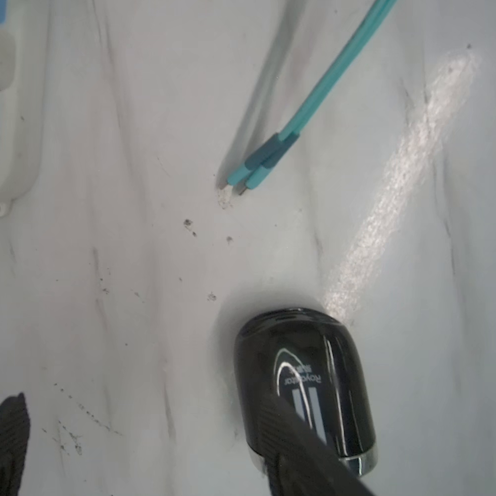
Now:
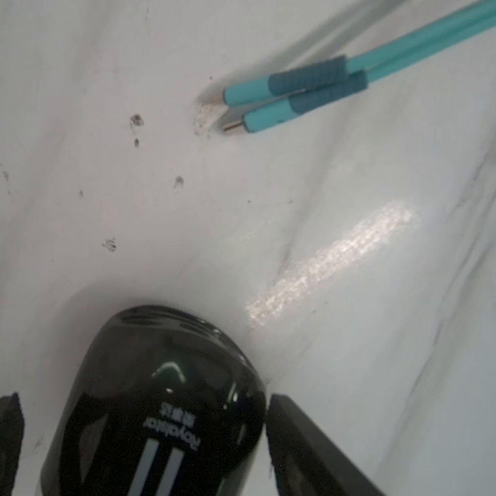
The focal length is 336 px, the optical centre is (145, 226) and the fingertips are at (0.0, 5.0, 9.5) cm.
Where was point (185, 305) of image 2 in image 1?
[274, 305]
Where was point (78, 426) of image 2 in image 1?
[253, 405]
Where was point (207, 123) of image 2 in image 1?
[226, 199]
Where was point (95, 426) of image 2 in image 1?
[262, 399]
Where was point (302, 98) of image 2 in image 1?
[268, 160]
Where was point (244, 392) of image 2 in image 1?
[333, 338]
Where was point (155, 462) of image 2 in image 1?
[305, 400]
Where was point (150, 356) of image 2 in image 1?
[269, 346]
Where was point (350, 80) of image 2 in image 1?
[287, 141]
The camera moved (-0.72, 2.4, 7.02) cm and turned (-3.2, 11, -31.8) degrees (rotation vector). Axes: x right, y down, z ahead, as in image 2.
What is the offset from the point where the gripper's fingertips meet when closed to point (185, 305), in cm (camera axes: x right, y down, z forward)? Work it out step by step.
In image 1: (274, 305)
Lens distortion: small, but non-square pixels can throw off triangulation
Depth ≈ 11.6 cm
Right of the camera = (x - centre x) * depth / focal length = (185 - 145) * 11.6 / 336 = 1.4 cm
Down from the camera = (y - centre y) * depth / focal length = (305 - 226) * 11.6 / 336 = 2.7 cm
From the fingertips = (right, down, depth) - fingertips = (1.4, 2.7, 11.6) - (0.0, 5.0, 9.5) = (1.4, -2.3, 2.1) cm
Would closing now pinch that exact spot? no
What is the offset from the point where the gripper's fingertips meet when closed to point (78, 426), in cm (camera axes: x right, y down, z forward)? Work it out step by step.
In image 1: (253, 405)
Lens distortion: small, but non-square pixels can throw off triangulation
Depth ≈ 9.2 cm
Right of the camera ≈ -1.8 cm
Down from the camera ≈ 5.1 cm
From the fingertips = (right, down, depth) - fingertips = (-1.8, 5.1, 9.2) - (0.0, 5.0, 9.5) = (-1.8, 0.1, -0.3) cm
Would closing now pinch that exact spot? yes
